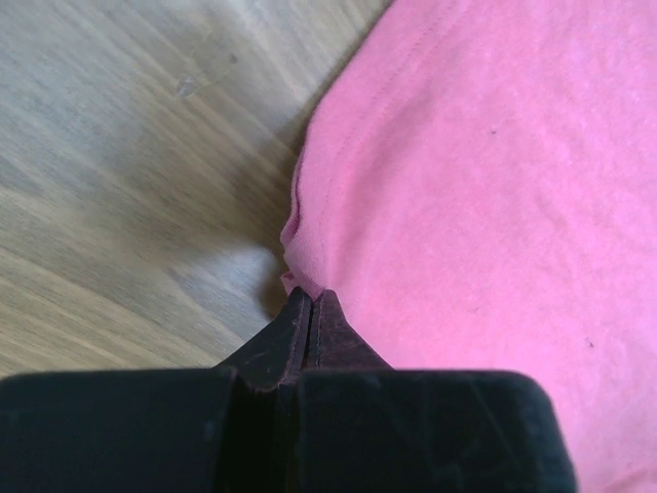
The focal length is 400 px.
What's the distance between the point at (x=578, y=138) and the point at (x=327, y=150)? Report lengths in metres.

around 0.125 m

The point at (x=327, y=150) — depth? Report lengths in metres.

around 0.152 m

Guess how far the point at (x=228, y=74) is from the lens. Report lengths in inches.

around 5.2 in

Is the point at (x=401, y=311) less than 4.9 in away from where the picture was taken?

no

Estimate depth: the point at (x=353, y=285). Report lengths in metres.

around 0.180 m

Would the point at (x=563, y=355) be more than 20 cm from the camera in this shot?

yes

